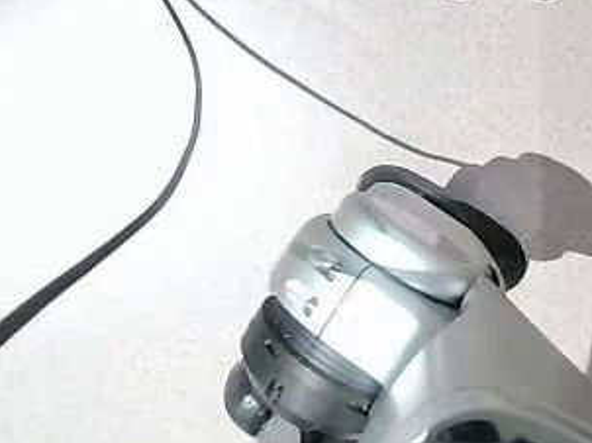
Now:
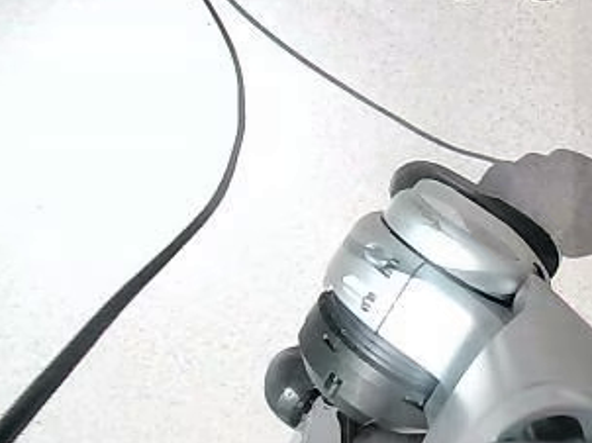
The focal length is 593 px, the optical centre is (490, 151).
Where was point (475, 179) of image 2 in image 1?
[441, 183]
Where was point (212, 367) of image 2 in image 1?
[171, 375]
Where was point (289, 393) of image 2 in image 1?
[248, 401]
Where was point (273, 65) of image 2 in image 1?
[233, 67]
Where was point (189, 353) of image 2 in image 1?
[146, 361]
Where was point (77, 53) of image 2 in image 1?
[31, 54]
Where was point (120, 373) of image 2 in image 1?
[74, 382]
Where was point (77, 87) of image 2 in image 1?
[31, 88]
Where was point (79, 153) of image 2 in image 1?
[32, 156]
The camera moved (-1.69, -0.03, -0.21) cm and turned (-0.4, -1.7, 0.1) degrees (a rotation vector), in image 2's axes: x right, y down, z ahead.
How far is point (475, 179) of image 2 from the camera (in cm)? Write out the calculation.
Same point in image 1: (441, 183)
Lens distortion: small
Corrected for the turn = (441, 183) rotated by (0.4, 1.7, -0.1) degrees = (459, 179)
Parallax in x = 459 - 475 = -16 px
Pixels from centre = 459 - 490 = -31 px
Depth = (focal length * move right - pixels from centre * move ahead) / parallax = (593 * (-1.69) - (-31) * (-0.21)) / (-16) = (-1002.17 - 6.51) / (-16) = -1008.68 / (-16) = 63.0 cm
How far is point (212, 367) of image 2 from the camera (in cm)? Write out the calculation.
Same point in image 1: (171, 375)
Lens distortion: small
Corrected for the turn = (171, 375) rotated by (0.4, 1.7, -0.1) degrees = (194, 367)
Parallax in x = 194 - 212 = -18 px
Pixels from centre = 194 - 490 = -296 px
Depth = (focal length * move right - pixels from centre * move ahead) / parallax = (593 * (-1.69) - (-296) * (-0.21)) / (-18) = (-1002.17 - 62.16) / (-18) = -1064.33 / (-18) = 59.1 cm
